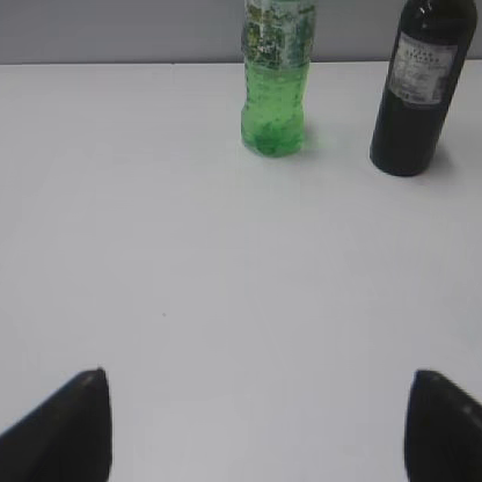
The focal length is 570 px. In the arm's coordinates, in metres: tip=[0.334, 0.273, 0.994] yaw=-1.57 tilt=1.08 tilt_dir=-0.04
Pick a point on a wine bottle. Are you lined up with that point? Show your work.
Wine bottle: at (422, 87)
Going straight down, the gripper lands: below the image
Offset right in the image: about 0.143 m
Offset up in the image: about 0.343 m
Image right, in the arm's axes = (cos(yaw), sin(yaw)) = (cos(-1.57), sin(-1.57)) = (0.001, -1.000)
Image up, in the arm's axes = (-sin(yaw), cos(yaw)) = (1.000, 0.001)
Move = offset right * image right + offset up * image up = 0.143 * (0.001, -1.000) + 0.343 * (1.000, 0.001) = (0.343, -0.143) m
Goal = tip + move = (0.334, 0.273) + (0.343, -0.143) = (0.677, 0.130) m
Distance to move = sqrt(0.343^2 + (-0.143)^2) = 0.372 m
Lined up (within 0.02 m)? 0.372 >= 0.02, so no
